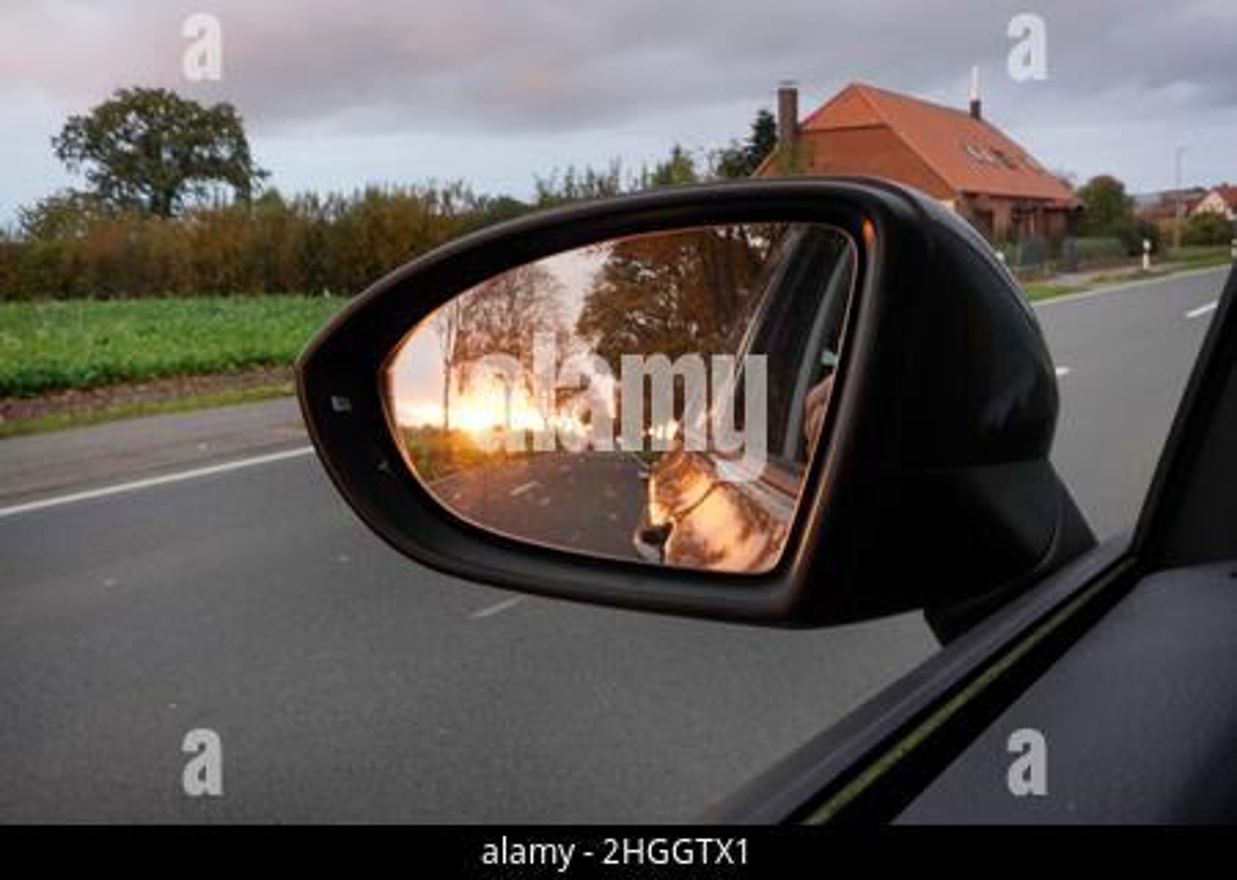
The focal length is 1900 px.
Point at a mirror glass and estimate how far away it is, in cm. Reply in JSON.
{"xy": [630, 394], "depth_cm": 70.8}
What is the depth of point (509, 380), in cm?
73.2
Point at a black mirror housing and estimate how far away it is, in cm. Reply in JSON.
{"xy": [886, 427], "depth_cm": 54.3}
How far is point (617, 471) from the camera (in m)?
0.707
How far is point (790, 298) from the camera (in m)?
0.684
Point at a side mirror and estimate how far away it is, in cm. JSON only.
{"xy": [705, 405], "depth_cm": 71.0}
